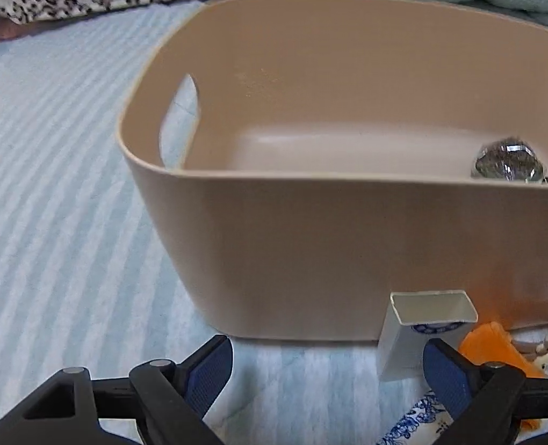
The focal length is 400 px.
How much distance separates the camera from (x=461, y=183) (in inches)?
3.94

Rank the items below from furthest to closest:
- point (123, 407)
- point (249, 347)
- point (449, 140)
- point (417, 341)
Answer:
point (449, 140) > point (249, 347) > point (417, 341) > point (123, 407)

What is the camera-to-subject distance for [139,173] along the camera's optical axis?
11.8 cm

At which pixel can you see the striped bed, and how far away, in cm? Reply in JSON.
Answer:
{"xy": [33, 218], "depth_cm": 26.2}

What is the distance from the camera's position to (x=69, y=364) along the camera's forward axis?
0.189m

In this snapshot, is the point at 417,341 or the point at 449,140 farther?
the point at 449,140

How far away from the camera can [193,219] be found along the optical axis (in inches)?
4.88

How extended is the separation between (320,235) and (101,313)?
0.152m

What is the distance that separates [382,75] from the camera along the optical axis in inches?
10.93

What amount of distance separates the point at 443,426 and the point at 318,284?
0.082 m

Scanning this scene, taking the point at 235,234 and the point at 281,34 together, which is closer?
the point at 235,234

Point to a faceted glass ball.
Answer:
(509,159)

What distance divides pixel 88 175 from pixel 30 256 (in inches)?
3.15

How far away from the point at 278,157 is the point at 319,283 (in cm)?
16.9

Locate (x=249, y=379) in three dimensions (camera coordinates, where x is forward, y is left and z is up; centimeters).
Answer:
(18.5, 1.3, -7.6)

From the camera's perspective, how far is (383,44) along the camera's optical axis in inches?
10.30

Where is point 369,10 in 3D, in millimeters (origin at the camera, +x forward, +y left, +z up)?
(246, -62, 150)

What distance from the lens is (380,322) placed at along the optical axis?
0.550ft

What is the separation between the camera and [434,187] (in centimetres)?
10.2
